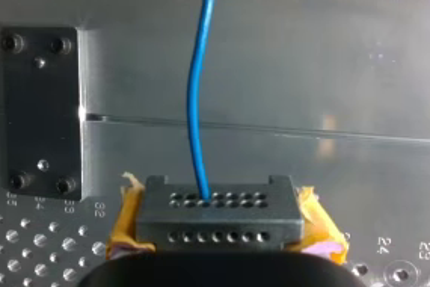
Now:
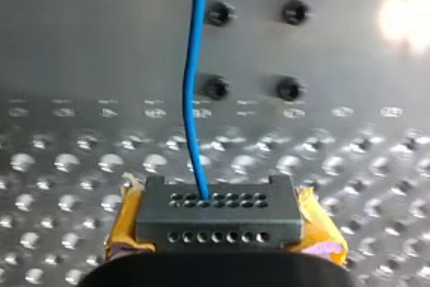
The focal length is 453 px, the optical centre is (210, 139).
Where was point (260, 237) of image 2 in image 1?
moved
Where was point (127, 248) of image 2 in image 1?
on the gripper
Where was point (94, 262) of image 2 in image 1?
out of view
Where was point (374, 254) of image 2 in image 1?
out of view
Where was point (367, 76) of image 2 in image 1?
out of view
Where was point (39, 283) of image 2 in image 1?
out of view
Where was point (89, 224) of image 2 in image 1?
out of view
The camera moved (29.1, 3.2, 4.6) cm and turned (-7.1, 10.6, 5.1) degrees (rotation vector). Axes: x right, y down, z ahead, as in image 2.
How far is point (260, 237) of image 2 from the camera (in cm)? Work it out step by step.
In image 1: it moved, so can't triangulate
Estimated depth: about 10.7 cm
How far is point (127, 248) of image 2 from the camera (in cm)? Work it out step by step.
In image 1: it moves with the camera, so can't triangulate
Estimated depth: about 10.6 cm
